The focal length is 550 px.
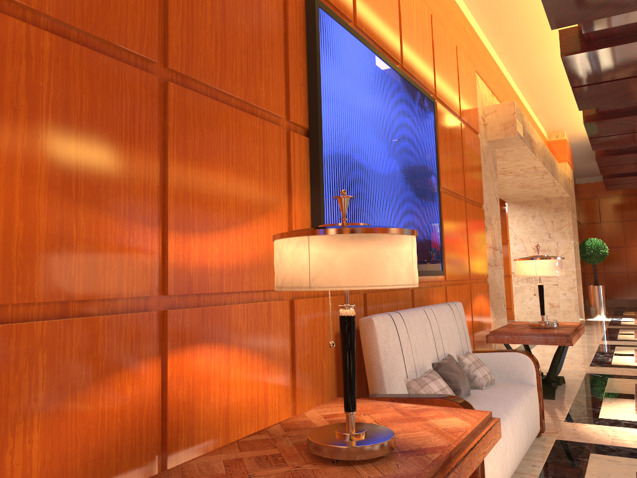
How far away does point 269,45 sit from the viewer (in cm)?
253

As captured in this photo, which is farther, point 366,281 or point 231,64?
point 231,64

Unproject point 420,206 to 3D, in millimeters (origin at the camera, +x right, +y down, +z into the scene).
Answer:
(751, -73, 4047)

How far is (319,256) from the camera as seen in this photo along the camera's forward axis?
1.54 metres

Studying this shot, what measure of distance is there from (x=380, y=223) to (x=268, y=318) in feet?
4.05

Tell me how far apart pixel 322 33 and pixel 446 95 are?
2.50 metres

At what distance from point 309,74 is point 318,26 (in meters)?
0.26

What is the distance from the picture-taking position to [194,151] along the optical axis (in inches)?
80.0

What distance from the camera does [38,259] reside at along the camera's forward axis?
1466mm

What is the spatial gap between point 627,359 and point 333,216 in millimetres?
6017

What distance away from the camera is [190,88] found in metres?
2.08

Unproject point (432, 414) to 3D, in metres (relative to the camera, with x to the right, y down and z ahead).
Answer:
(0.44, 0.75, 2.10)

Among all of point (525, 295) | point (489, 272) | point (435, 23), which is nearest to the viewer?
point (435, 23)

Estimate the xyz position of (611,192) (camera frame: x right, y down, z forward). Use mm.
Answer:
(9335, -795, 17581)

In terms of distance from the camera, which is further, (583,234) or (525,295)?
(583,234)

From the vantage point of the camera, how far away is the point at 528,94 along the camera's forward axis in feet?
31.0

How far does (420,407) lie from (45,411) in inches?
55.0

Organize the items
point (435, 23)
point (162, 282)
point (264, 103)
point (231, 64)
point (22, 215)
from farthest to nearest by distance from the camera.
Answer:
point (435, 23)
point (264, 103)
point (231, 64)
point (162, 282)
point (22, 215)

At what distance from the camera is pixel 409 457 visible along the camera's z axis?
1.61 meters

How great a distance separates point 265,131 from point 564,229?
35.7 feet

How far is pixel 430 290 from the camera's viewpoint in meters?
4.25

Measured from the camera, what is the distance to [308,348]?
8.61 feet

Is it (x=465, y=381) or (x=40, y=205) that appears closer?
(x=40, y=205)
